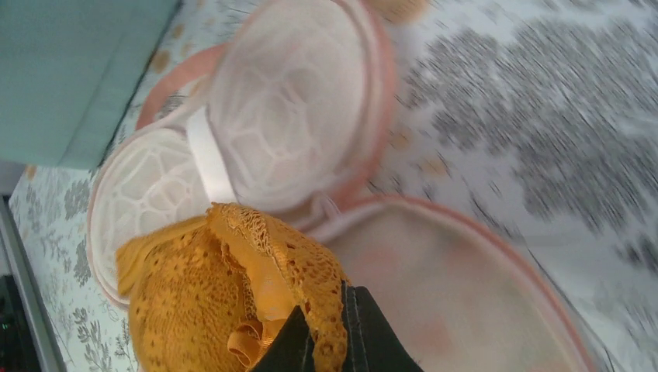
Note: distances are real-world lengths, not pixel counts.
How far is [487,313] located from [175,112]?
30.1cm

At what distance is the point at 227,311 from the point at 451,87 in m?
0.17

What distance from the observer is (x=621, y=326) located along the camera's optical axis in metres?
0.14

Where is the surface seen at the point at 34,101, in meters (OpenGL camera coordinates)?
(-0.287, 0.084, -0.320)

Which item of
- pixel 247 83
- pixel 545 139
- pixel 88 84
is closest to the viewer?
pixel 545 139

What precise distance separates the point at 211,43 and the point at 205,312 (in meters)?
0.28

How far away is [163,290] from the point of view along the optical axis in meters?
0.17

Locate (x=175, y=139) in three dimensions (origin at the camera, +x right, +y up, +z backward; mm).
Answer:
(-138, 44, -296)

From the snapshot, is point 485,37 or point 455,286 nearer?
point 455,286

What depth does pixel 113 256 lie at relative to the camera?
301 mm

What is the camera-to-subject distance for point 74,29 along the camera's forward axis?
1.047 ft

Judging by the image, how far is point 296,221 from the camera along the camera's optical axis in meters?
0.22

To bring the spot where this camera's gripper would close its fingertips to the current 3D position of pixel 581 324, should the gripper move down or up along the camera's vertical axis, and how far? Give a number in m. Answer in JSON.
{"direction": "down", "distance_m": 0.025}

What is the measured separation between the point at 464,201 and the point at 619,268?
0.229 feet

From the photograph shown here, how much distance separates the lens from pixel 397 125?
0.688 feet

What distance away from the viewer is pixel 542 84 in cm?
17.2

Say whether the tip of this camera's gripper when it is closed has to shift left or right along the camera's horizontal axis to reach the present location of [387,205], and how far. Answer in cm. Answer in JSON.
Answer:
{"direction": "right", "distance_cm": 3.2}

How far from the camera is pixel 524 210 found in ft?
0.54

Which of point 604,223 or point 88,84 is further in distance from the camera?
point 88,84

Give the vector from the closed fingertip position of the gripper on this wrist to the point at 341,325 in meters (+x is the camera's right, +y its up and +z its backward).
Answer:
(0.001, 0.005, 0.024)

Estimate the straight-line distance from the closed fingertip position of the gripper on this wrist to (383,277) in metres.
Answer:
0.10

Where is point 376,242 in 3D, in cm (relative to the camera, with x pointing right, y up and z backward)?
(2.8, -3.2, -20.0)

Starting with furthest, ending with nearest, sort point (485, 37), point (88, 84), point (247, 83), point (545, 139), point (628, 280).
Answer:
point (88, 84)
point (247, 83)
point (485, 37)
point (545, 139)
point (628, 280)

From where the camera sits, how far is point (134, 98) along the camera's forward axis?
39.6cm

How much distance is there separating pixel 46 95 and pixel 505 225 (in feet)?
1.36

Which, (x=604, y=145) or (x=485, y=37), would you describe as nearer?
(x=604, y=145)

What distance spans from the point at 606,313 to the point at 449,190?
86 millimetres
